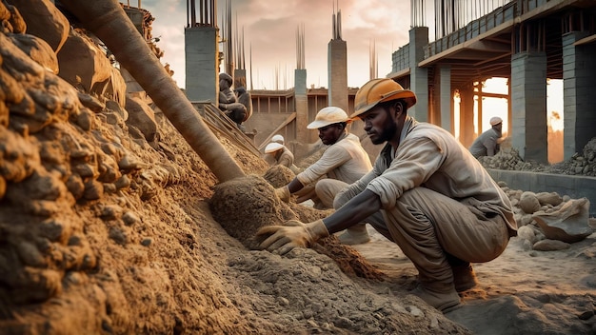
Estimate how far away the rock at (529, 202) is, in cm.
485.2
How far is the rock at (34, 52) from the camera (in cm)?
148.2
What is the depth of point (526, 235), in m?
4.008
